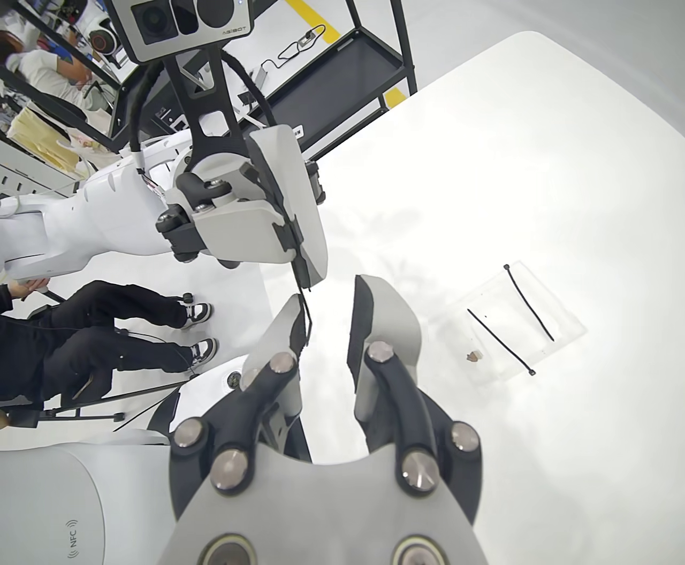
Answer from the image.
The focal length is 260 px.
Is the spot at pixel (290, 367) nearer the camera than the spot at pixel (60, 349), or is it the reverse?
spot at pixel (290, 367)

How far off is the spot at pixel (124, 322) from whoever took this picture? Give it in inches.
52.0

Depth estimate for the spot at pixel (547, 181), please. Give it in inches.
12.3

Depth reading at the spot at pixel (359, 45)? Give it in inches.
32.2

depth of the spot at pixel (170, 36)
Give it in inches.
4.8

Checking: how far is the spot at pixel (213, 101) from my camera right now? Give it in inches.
7.1

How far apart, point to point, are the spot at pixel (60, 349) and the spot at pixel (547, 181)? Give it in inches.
53.5

